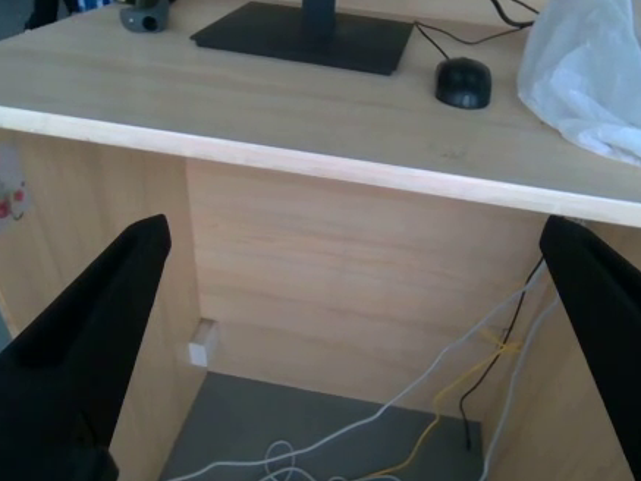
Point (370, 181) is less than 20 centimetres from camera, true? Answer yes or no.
No.
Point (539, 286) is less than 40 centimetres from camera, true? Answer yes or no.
No.
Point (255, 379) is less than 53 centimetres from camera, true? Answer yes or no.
No.
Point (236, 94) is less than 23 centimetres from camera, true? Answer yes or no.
No.
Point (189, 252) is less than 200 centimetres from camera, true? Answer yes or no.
Yes.
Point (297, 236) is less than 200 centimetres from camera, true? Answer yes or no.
Yes.
